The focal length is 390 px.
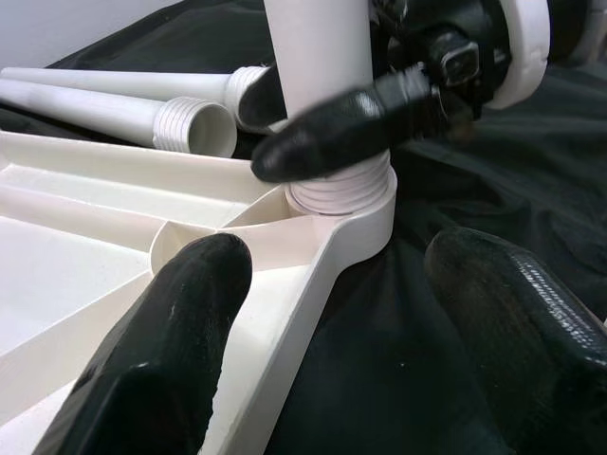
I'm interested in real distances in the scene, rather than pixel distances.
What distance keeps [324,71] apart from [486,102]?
2.34 inches

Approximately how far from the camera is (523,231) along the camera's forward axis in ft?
0.620

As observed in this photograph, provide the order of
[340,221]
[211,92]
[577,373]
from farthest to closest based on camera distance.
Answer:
[211,92] > [340,221] > [577,373]

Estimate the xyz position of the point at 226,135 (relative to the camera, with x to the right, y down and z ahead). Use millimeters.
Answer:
(-57, -63, 264)

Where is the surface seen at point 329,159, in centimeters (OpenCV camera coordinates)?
(0.7, -2.4, 14.0)

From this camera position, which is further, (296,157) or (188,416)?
(296,157)

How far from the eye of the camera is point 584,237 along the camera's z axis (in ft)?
0.582

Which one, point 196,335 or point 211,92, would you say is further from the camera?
point 211,92

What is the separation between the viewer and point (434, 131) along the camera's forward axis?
13.7cm

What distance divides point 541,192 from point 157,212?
8.60 inches

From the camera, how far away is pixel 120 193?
0.861ft

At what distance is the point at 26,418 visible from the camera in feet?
0.499

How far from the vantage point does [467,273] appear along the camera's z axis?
81 millimetres

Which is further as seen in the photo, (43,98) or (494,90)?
(43,98)

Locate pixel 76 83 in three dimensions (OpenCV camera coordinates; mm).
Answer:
(-214, -131, 350)

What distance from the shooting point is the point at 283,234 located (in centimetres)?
17.8

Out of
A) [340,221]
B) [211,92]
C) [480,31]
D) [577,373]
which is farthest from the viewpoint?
[211,92]

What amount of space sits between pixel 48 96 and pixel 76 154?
4.02 inches

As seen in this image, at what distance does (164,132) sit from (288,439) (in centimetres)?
19.6

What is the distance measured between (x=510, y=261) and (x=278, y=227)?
0.385ft

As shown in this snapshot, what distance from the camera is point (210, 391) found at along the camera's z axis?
6.8 cm

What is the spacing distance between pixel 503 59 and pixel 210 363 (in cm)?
12.7

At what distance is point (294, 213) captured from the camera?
0.188m
